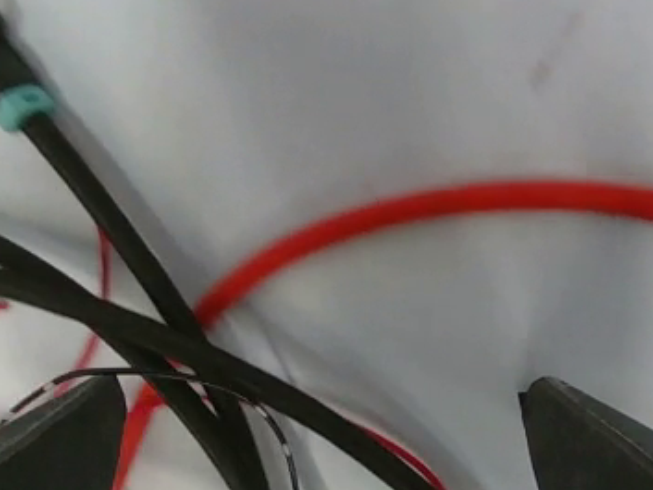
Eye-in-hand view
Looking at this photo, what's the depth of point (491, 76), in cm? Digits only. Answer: 13.7
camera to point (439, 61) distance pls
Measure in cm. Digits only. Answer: 13.9
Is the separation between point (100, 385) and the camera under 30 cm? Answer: Yep
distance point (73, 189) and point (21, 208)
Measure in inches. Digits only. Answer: 0.9
